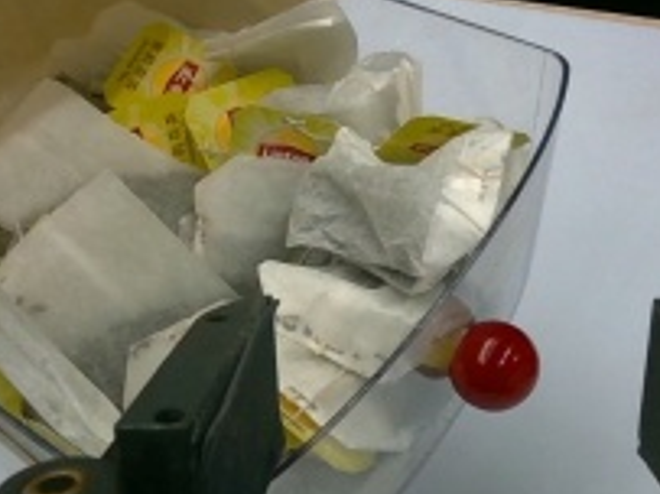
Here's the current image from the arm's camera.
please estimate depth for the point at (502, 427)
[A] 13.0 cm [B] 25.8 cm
[B] 25.8 cm
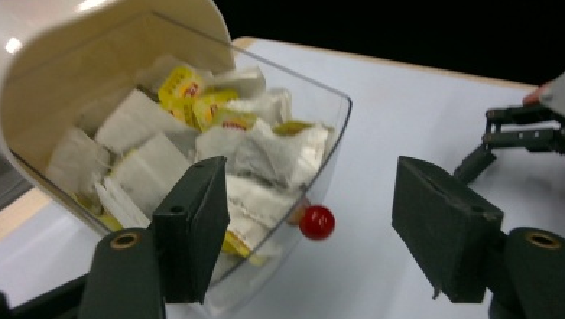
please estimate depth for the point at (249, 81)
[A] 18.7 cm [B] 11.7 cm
[A] 18.7 cm
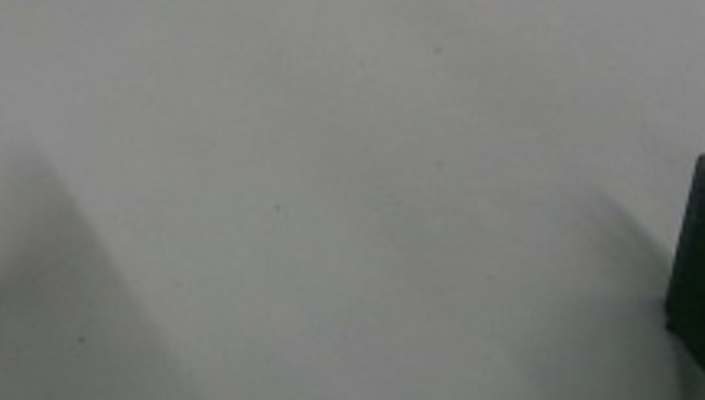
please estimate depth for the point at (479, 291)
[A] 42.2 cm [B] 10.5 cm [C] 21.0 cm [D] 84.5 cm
[B] 10.5 cm
